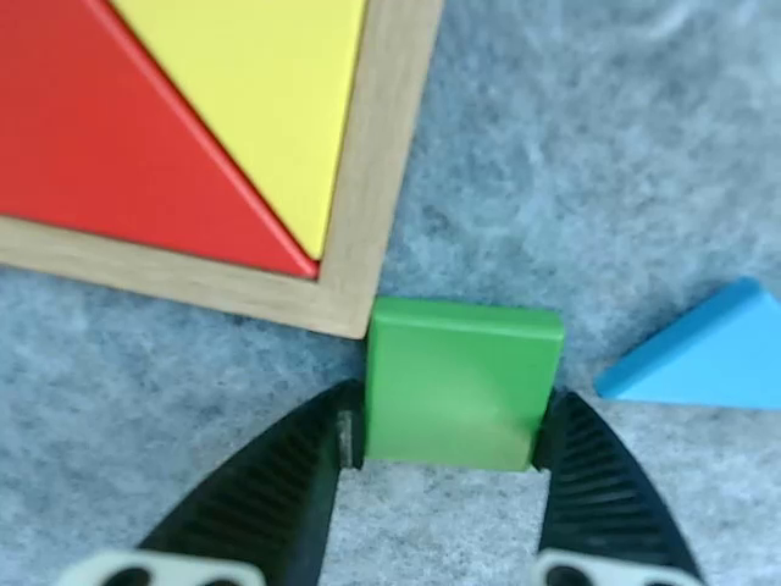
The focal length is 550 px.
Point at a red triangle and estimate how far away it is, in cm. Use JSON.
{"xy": [106, 153], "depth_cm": 8.5}
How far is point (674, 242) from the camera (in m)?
0.095
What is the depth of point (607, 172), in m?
0.090
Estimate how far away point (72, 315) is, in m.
0.112
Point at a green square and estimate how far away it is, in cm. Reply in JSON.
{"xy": [459, 377], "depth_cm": 10.4}
